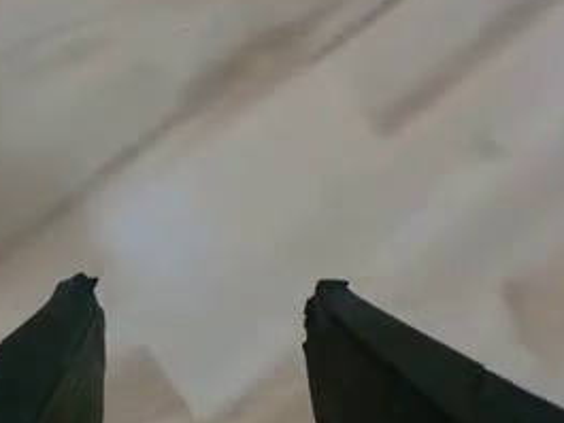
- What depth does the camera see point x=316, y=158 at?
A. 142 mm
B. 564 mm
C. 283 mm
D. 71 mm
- C
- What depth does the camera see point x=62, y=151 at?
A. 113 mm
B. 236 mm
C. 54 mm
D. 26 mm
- B
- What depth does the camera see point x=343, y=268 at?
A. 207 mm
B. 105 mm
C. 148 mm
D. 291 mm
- D
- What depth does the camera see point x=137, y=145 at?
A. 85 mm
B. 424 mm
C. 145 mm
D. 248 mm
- D
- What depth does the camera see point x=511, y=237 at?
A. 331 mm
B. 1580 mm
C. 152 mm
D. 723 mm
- A
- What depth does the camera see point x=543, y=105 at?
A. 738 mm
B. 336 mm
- B
